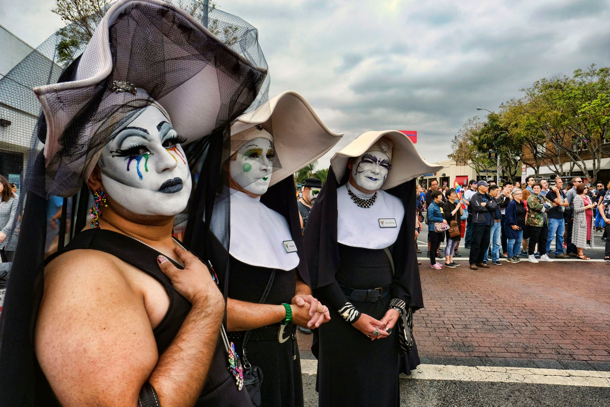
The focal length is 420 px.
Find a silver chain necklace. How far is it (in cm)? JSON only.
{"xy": [147, 244], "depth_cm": 75.1}
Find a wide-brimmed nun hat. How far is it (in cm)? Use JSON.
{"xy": [287, 133], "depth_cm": 132.4}
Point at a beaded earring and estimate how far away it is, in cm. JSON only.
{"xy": [96, 206], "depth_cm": 74.2}
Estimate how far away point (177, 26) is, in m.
0.695
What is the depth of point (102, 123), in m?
0.631
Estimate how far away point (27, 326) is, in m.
0.581
